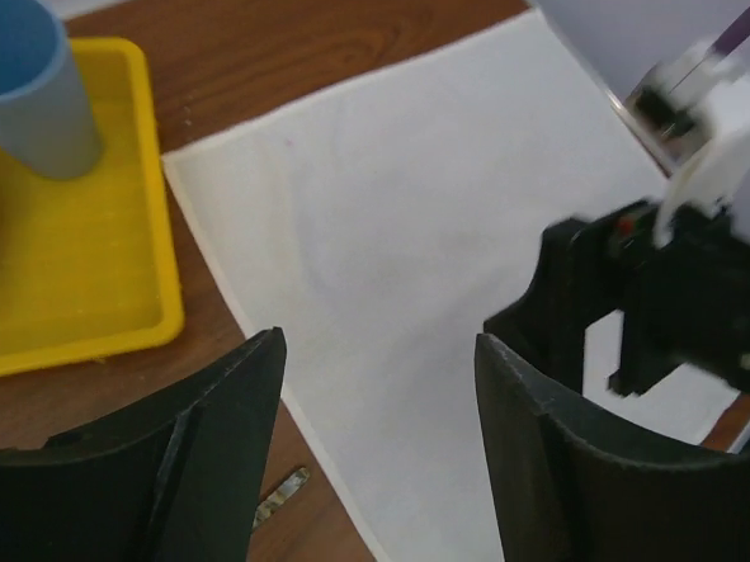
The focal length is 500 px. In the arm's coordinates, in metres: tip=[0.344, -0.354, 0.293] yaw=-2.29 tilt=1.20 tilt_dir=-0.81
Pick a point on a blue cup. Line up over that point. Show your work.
Blue cup: at (43, 123)
Where the gripper would land: (313, 405)
Offset right in the image ≈ -0.195 m
Offset up in the image ≈ 0.171 m
Image right, in the arm's axes = (cos(yaw), sin(yaw)) = (cos(-2.29), sin(-2.29)) = (-0.659, -0.752)
Image up, in the arm's axes = (-sin(yaw), cos(yaw)) = (0.752, -0.659)
Move = offset right * image right + offset up * image up = -0.195 * (-0.659, -0.752) + 0.171 * (0.752, -0.659) = (0.257, 0.034) m
Goal = tip + move = (0.344, -0.354) + (0.257, 0.034) = (0.601, -0.320) m
Distance to move = sqrt(0.257^2 + 0.034^2) = 0.259 m
Lined up to begin with (within 0.02 m)? 0.259 >= 0.02, so no
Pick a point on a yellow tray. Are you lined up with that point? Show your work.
Yellow tray: at (85, 283)
Where the gripper would land: (313, 405)
Offset right in the image ≈ -0.182 m
Offset up in the image ≈ 0.088 m
Image right, in the arm's axes = (cos(yaw), sin(yaw)) = (cos(-2.29), sin(-2.29)) = (-0.659, -0.752)
Image up, in the arm's axes = (-sin(yaw), cos(yaw)) = (0.752, -0.659)
Move = offset right * image right + offset up * image up = -0.182 * (-0.659, -0.752) + 0.088 * (0.752, -0.659) = (0.186, 0.079) m
Goal = tip + move = (0.344, -0.354) + (0.186, 0.079) = (0.530, -0.275) m
Distance to move = sqrt(0.186^2 + 0.079^2) = 0.202 m
Lined up (within 0.02 m)? 0.202 >= 0.02, so no
